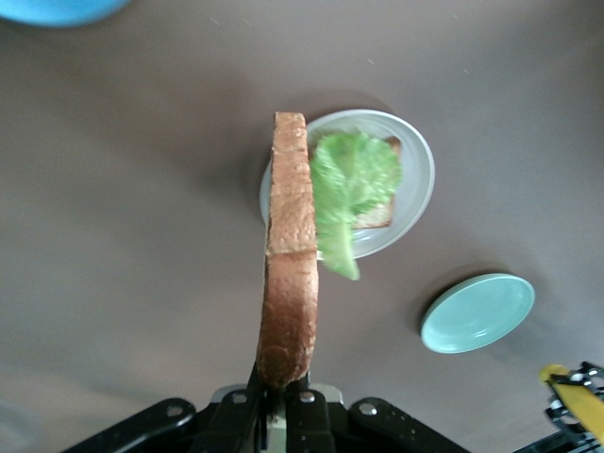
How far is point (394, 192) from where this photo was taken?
1.480 feet

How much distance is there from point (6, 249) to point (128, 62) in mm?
265

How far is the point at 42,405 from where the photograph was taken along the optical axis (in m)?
0.594

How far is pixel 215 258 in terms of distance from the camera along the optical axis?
47.1 centimetres

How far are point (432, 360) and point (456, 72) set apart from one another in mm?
563

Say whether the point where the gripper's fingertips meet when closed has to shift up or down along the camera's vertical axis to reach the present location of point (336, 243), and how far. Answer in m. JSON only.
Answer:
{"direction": "up", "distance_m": 0.047}

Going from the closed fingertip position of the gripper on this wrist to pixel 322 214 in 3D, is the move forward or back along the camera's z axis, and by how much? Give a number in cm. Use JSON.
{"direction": "forward", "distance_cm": 23.1}

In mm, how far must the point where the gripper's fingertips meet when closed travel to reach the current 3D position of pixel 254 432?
52

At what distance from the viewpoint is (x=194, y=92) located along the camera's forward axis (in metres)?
0.342

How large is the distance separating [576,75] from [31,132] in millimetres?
563

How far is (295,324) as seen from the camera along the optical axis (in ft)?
0.386

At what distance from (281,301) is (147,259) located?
0.383 meters

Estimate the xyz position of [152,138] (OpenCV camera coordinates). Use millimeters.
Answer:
(-152, -92, 361)

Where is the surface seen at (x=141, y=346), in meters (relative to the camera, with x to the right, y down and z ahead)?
(-0.248, 0.176, 0.550)

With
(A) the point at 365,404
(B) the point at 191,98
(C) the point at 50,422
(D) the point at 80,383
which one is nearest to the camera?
(A) the point at 365,404

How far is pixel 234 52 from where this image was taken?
32.7cm

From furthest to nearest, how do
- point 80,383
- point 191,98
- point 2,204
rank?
point 80,383, point 2,204, point 191,98

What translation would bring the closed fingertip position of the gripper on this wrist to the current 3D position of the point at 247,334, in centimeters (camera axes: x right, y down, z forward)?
(-8.1, 10.3, 41.4)

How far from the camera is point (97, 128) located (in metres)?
0.346

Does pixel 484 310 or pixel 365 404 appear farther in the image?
pixel 484 310

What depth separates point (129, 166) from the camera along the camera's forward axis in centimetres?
37.5

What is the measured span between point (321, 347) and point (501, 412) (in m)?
0.670

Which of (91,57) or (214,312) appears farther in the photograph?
(214,312)

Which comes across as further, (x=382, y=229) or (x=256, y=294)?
(x=256, y=294)

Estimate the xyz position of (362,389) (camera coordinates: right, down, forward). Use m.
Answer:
(0.120, 0.330, 0.756)

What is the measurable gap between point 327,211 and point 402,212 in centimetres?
12.0

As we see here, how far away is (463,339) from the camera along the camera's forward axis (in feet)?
2.207
